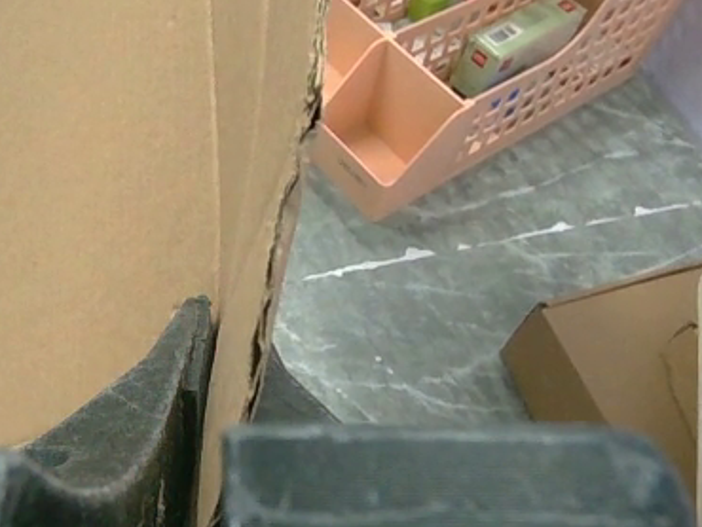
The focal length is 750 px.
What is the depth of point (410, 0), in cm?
66.3
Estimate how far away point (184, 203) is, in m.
0.166
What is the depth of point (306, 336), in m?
0.488
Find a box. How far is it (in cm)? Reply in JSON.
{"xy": [530, 35], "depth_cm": 59.9}
